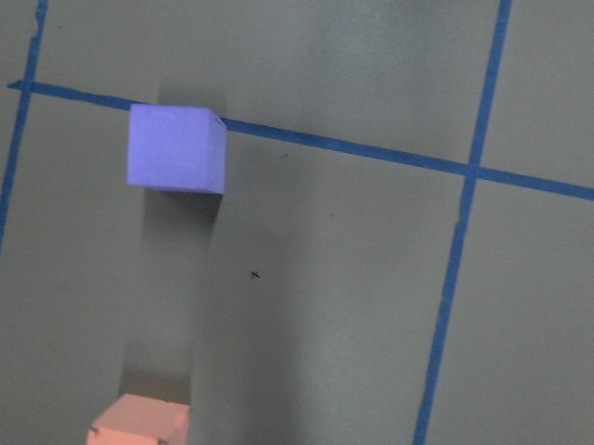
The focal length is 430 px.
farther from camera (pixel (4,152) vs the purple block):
Pixel (4,152).
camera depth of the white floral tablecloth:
No white floral tablecloth visible.
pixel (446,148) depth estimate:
36.8 centimeters.
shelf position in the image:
Not in frame.
